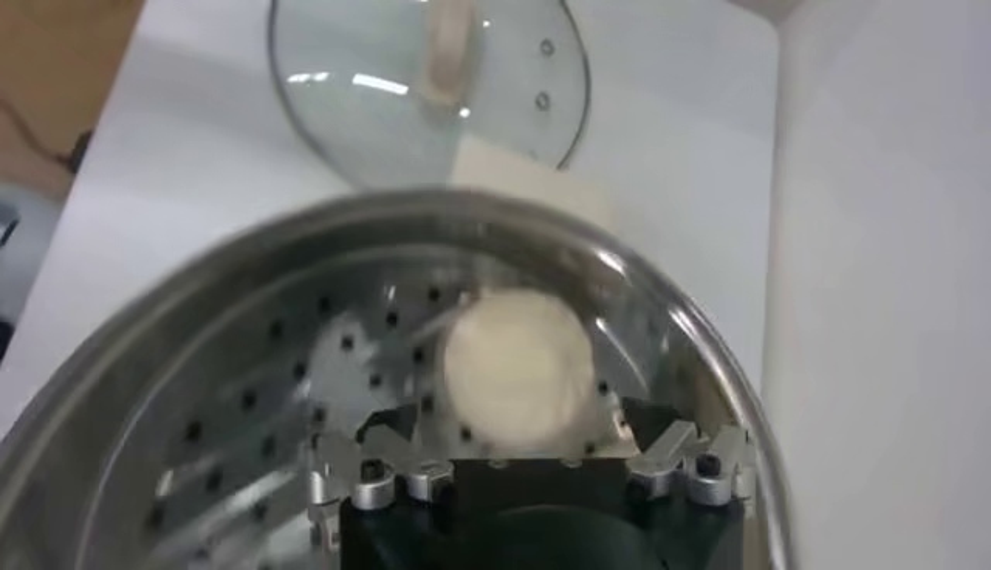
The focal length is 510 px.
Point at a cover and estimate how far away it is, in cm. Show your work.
Position in the image: (356, 92)
Edges: (281, 94), (587, 94)
Span in pixels = 587 − 281 = 306 px
True span ≈ 27.5 cm
Distance from the camera = focal length × true span / span in pixels = 510 × 27.5 / 306 = 45.8 cm
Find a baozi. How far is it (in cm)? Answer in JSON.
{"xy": [519, 372], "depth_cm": 22.6}
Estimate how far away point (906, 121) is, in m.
0.429
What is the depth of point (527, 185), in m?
0.448
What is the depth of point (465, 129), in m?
0.448
